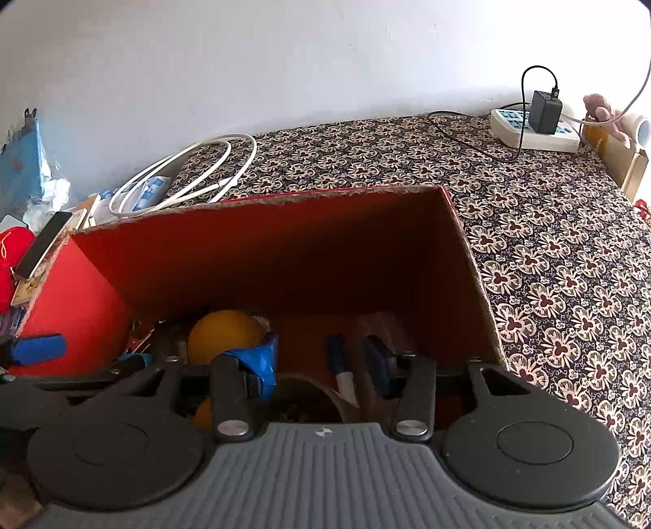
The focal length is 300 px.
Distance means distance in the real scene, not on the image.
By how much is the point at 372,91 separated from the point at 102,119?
1.793 ft

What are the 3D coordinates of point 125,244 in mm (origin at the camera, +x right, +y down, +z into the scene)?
(-154, -16, 199)

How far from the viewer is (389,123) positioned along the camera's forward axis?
476mm

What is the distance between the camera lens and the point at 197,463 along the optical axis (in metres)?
0.043

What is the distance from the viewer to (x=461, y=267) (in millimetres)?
132

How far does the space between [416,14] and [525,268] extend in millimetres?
425

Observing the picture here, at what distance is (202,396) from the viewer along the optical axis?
0.081 meters

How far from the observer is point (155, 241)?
0.198 m

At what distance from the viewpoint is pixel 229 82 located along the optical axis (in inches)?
17.45

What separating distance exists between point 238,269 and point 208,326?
5.3cm

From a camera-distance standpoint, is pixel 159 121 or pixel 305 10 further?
pixel 159 121

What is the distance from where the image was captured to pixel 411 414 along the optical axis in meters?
0.060

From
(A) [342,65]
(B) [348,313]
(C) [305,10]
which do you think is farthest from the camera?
(A) [342,65]

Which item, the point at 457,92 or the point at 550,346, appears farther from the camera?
the point at 457,92

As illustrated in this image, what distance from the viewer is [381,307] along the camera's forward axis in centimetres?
24.5

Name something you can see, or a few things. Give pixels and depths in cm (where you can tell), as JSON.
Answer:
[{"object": "open red cardboard box", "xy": [261, 252], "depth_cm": 20.5}, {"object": "coiled white cable", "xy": [183, 175]}, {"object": "blue-capped pen", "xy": [338, 358], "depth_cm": 21.9}, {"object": "black charger", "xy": [537, 126], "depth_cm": 35.4}, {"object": "brown roll", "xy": [309, 393], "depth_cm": 14.6}, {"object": "orange ball", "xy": [224, 336], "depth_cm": 18.0}]

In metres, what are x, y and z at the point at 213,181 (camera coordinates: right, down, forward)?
(-0.168, -0.128, 0.427)

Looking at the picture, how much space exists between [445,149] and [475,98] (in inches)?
7.21
